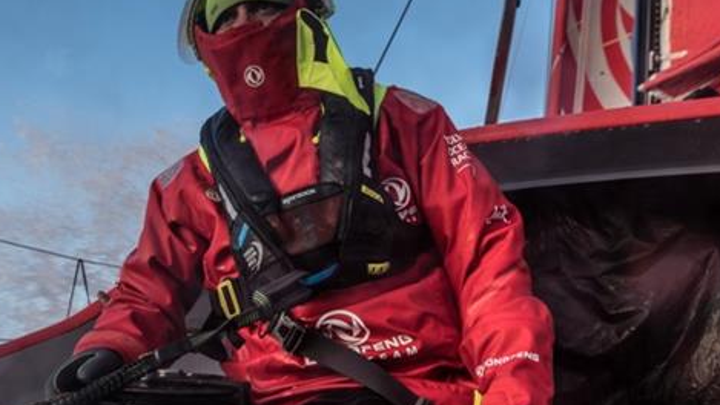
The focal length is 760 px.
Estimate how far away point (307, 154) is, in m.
1.307
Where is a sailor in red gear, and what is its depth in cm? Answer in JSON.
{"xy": [381, 318], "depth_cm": 122.9}
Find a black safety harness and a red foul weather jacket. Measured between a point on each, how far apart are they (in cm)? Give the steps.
Black safety harness: at (313, 235), depth ≈ 124.8 cm
Red foul weather jacket: at (376, 318), depth ≈ 123.0 cm
Gap across the image ≈ 16.8 cm
Depth gap = 124.8 - 123.0 = 1.8 cm
Distance = sqrt(gap across the image^2 + depth gap^2) = sqrt(16.8^2 + 1.8^2) = 16.9 cm
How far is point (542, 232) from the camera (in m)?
1.802
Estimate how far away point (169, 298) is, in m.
1.437
